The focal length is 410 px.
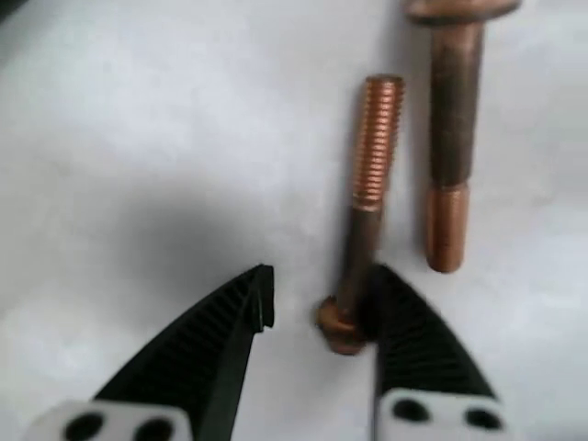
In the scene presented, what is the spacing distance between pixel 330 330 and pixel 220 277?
41mm

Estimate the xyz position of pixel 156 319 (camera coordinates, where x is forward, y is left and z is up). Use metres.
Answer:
(0.146, 0.048, -0.035)

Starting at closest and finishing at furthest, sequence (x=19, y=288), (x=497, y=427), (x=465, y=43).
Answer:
(x=497, y=427) < (x=465, y=43) < (x=19, y=288)

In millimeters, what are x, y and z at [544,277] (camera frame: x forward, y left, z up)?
(131, -79, -18)

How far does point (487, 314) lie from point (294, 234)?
7.1 cm

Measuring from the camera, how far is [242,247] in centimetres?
13.1

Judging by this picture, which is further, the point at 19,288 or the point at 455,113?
the point at 19,288

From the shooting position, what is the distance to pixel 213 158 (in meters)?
0.114

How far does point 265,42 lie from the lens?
0.100 m

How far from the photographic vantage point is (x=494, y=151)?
0.367ft

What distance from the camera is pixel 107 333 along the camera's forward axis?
0.491 feet

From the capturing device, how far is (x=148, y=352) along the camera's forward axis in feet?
0.310

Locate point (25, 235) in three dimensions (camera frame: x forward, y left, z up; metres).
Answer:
(0.129, 0.083, -0.005)

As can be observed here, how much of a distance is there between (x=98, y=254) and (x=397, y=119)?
10.0 cm

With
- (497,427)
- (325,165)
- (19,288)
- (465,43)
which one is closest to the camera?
(497,427)

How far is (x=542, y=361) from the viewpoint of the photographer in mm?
149

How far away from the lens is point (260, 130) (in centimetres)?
11.0

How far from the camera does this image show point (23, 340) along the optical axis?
0.150 m

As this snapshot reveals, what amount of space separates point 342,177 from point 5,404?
161 mm

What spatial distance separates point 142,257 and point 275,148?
58 mm

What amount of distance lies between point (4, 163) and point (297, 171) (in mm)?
82

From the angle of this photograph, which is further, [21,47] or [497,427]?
[21,47]
